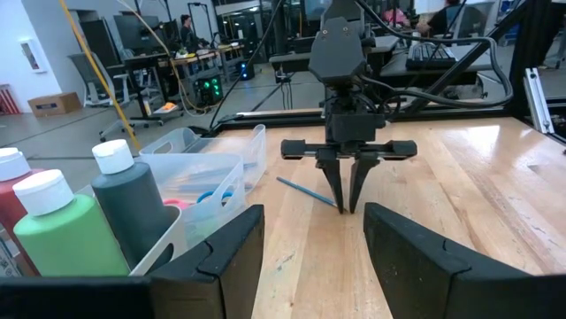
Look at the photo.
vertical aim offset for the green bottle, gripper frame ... Down by 5.5 centimeters
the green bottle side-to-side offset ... Left by 16.0 centimeters
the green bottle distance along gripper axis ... 6.7 centimeters
